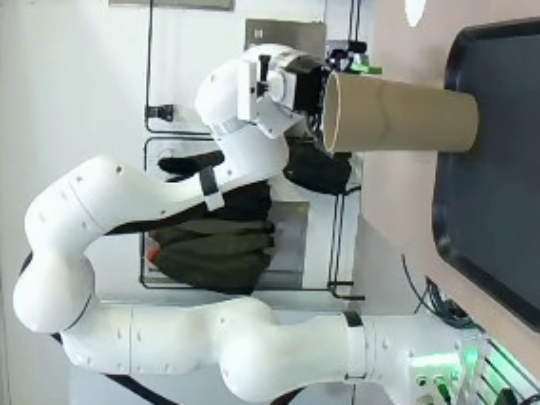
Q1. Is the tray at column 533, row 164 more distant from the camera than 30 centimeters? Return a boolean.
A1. True

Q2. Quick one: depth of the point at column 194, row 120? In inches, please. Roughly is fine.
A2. Around 169 inches.

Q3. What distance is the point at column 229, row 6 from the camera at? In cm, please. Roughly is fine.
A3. Around 426 centimeters.

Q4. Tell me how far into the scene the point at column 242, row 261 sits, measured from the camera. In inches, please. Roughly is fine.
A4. Around 166 inches.

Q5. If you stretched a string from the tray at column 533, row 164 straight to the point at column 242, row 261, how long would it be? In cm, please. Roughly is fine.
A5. Around 366 centimeters.

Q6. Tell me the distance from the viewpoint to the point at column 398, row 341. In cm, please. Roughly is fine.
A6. Around 104 centimeters.

